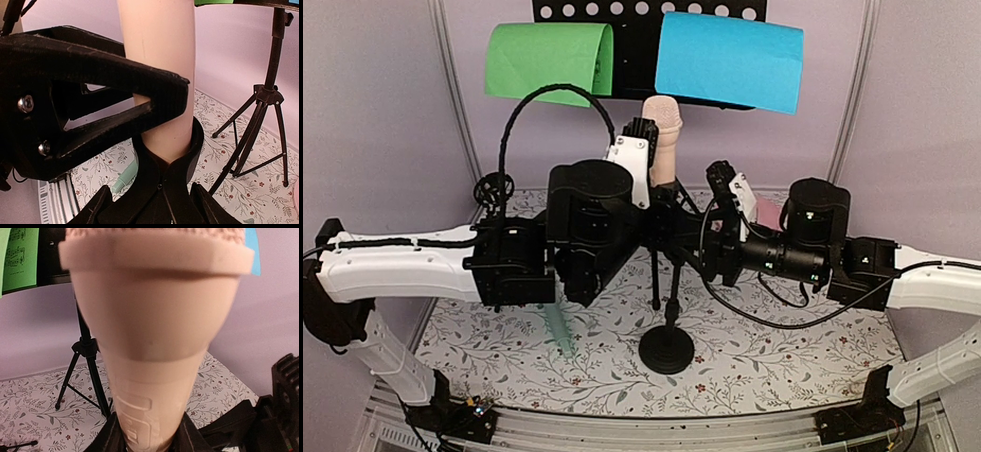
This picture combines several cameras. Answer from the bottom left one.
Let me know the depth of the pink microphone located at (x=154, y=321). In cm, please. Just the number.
3.9

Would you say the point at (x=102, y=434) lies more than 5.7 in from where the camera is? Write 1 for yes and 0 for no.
0

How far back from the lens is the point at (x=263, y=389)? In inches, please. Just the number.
21.5

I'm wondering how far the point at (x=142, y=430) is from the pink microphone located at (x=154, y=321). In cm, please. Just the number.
5.1

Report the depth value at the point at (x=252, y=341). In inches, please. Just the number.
23.1

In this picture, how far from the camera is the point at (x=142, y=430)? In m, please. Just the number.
0.063

